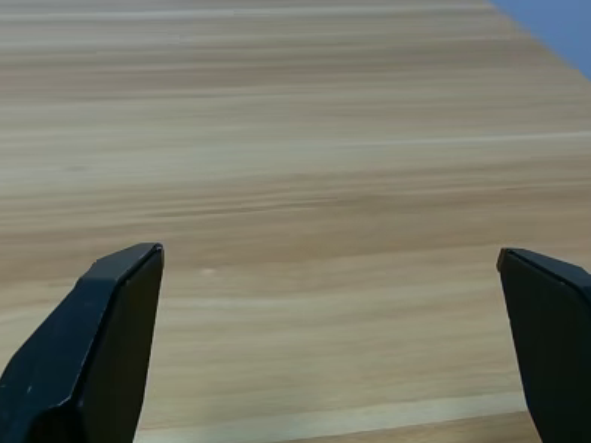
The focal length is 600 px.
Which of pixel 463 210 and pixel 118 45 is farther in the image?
pixel 118 45

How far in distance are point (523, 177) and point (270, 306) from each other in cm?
14.0

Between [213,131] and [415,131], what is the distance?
101 millimetres

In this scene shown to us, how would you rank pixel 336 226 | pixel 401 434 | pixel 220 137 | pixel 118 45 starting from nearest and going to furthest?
1. pixel 401 434
2. pixel 336 226
3. pixel 220 137
4. pixel 118 45

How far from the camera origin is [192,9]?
461 mm

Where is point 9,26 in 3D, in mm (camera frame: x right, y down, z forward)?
(-206, -141, 426)

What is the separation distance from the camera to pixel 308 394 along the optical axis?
179mm

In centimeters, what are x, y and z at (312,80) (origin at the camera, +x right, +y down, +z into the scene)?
(1.0, -8.2, 34.8)

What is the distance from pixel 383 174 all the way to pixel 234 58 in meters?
0.157

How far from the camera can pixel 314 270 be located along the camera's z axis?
0.222 m

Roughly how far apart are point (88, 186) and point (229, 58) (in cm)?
15.4

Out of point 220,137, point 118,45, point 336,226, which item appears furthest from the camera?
point 118,45

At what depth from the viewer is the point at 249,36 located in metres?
0.409

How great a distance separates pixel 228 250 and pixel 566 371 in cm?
14.9

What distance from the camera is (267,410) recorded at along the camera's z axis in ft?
0.577

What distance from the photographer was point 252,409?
0.177 m

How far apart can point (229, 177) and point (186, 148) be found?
34mm

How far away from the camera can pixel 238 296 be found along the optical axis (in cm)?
21.3

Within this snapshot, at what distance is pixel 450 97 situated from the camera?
331 millimetres

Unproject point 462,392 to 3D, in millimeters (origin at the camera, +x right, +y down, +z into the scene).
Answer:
(50, 51, 178)

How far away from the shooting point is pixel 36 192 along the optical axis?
0.259 meters

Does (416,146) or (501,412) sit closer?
(501,412)

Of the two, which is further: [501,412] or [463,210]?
[463,210]
